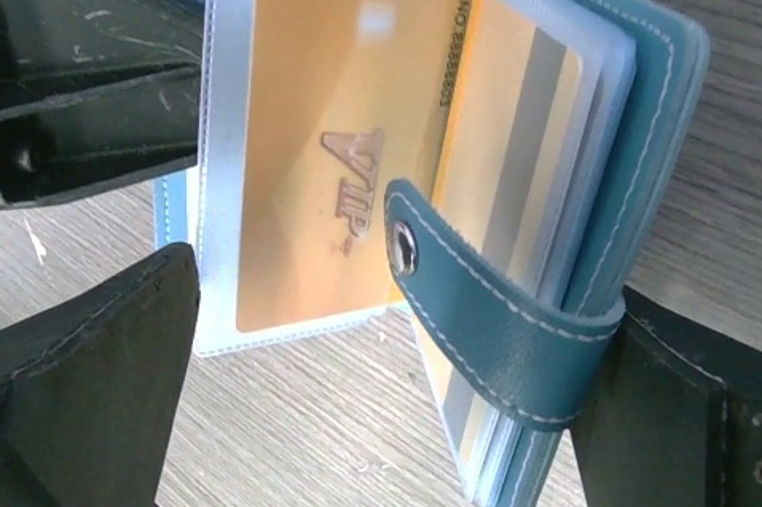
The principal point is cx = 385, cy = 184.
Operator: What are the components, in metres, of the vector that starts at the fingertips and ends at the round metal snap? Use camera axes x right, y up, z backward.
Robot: [0.006, 0.007, 0.023]
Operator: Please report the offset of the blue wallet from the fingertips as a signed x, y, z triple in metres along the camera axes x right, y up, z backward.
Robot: [0.024, -0.007, 0.047]
